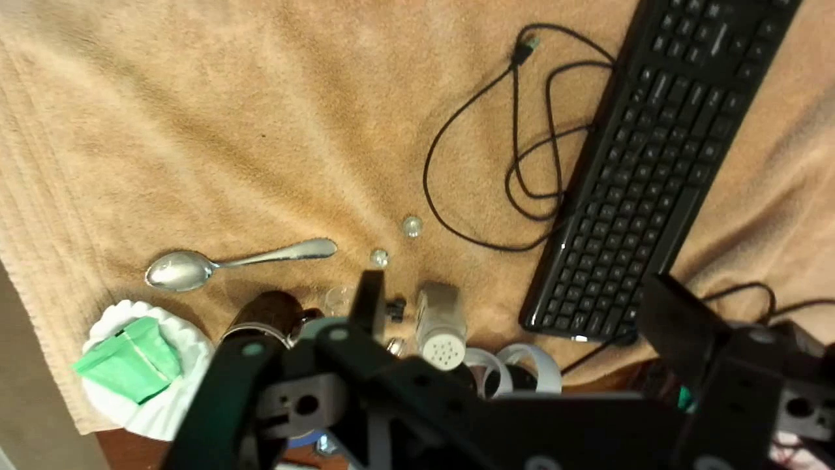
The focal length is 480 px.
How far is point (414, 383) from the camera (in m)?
0.090
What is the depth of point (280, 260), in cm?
50.8
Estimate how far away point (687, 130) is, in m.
0.461
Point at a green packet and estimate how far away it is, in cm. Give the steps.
Location: (132, 363)
Endpoints: (102, 385), (167, 343)
Apparent size = √((167 - 102)² + (385 - 343)²) = 77 px
Physical size ≈ 8.0 cm
Distance = focal length · physical size / apparent size = 480 · 8.0 / 77 = 49.9 cm
